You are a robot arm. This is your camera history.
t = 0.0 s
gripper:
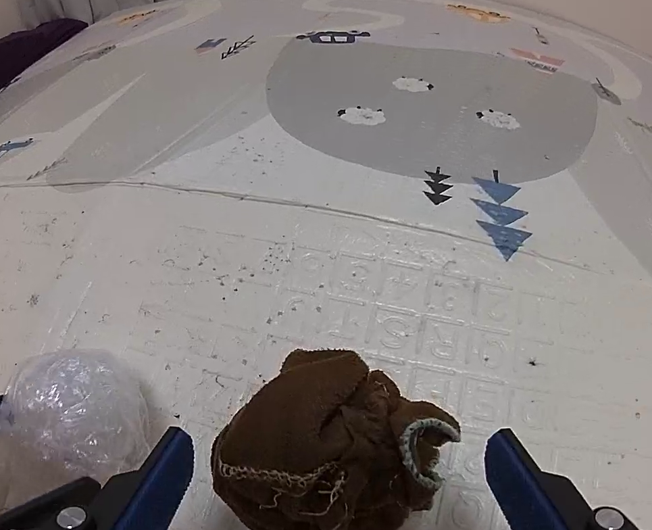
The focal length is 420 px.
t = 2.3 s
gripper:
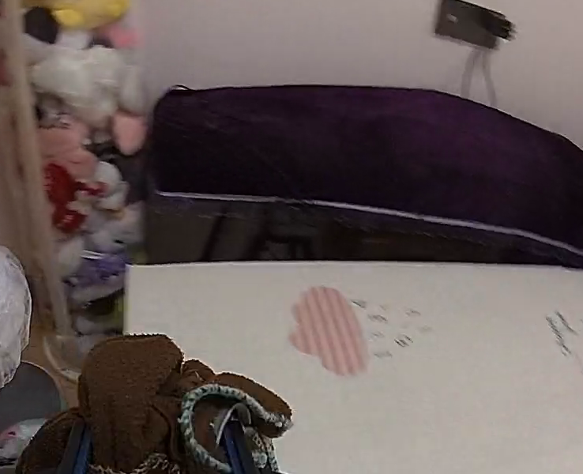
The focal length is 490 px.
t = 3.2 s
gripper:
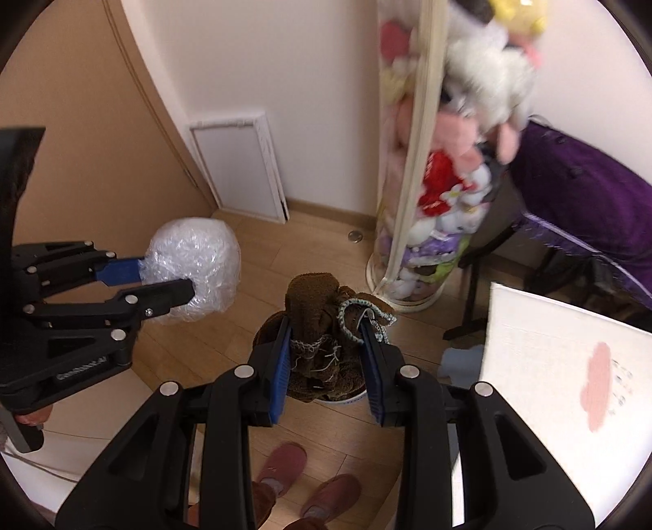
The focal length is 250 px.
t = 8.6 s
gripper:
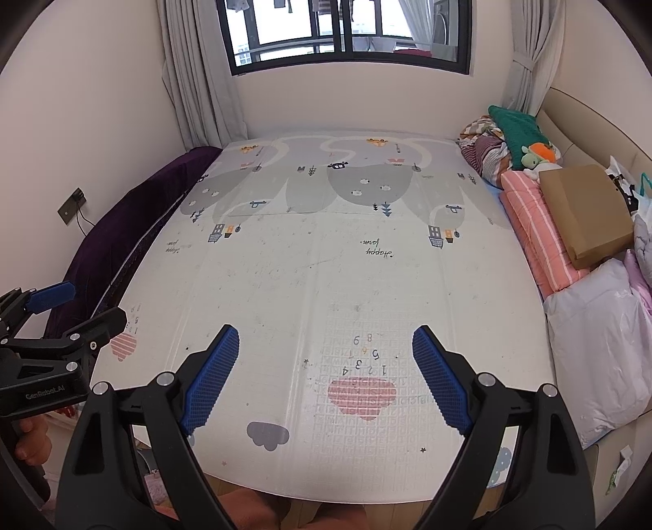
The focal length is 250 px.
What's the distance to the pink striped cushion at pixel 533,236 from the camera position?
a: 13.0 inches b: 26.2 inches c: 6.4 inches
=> b
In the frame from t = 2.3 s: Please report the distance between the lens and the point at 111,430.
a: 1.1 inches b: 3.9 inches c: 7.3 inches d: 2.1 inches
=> b
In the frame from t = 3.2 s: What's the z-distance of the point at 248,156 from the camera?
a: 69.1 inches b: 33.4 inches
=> b
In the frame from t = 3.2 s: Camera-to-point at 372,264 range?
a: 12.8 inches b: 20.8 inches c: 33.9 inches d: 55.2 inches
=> c
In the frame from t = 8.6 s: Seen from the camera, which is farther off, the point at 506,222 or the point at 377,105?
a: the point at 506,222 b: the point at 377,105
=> b
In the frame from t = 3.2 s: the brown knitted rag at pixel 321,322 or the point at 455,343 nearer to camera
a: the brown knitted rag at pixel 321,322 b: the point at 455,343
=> a
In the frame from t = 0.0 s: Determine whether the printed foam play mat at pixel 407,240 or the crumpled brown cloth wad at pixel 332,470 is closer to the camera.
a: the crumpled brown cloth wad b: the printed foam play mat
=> a
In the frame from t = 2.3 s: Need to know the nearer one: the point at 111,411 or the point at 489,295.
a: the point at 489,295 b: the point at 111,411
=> b
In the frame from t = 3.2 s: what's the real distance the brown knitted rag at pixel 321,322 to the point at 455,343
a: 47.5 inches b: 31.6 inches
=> b
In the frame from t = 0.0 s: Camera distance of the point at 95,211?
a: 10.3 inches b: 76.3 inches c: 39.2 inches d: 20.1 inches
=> a
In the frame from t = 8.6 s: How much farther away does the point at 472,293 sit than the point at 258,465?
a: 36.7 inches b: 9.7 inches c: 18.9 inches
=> b
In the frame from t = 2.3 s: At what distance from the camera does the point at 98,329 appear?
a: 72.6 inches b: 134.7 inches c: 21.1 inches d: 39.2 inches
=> d
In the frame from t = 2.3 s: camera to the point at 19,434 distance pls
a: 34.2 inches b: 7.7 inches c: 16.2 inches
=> a
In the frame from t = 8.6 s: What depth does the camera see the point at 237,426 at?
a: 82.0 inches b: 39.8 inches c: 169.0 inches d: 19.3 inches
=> d
